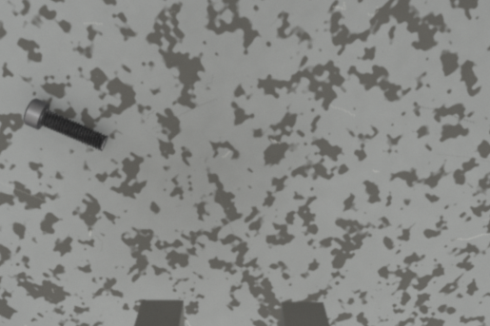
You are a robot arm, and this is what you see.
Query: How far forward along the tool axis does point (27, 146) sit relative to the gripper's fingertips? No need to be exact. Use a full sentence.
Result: Counting only the direction the gripper points, point (27, 146) is ahead of the jaw tips by 12 cm.
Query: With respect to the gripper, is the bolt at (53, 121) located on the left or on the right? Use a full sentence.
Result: To line up with the bolt at (53, 121), the gripper must shift left.
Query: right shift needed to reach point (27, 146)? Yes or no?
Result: No
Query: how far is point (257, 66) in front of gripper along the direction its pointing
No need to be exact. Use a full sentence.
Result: Point (257, 66) lies ahead of the gripper tips, along the gripper axis, by 13 cm.
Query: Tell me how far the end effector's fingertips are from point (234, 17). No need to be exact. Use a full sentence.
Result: Measured from the fingertips, point (234, 17) is 14 cm away.
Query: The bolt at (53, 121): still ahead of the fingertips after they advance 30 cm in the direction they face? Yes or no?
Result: No
